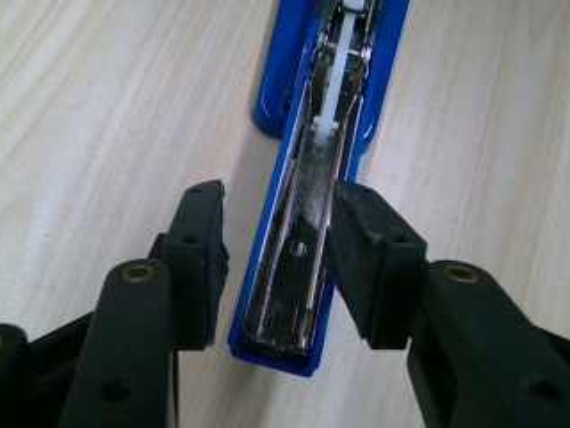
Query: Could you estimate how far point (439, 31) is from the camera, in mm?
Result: 187 millimetres.
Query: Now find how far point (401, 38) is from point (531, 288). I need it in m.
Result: 0.12 metres.
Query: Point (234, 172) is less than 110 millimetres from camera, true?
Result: No.
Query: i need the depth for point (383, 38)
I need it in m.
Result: 0.16 metres.
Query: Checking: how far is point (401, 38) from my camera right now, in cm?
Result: 18 centimetres.
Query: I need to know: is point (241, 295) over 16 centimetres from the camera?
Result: No.
